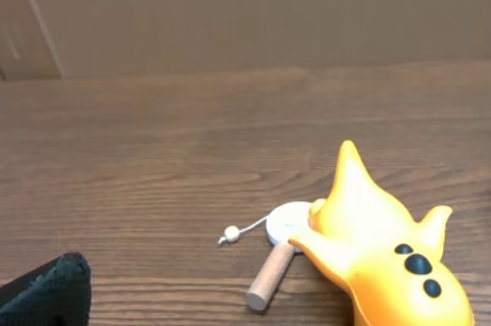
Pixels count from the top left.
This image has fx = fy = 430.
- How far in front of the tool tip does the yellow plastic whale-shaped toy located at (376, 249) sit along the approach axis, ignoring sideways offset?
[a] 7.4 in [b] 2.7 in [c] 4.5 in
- [c] 4.5 in
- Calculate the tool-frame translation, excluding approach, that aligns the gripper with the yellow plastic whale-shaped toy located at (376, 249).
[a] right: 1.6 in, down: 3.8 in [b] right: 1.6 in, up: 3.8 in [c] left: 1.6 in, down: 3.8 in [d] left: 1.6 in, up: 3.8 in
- [a] right: 1.6 in, down: 3.8 in
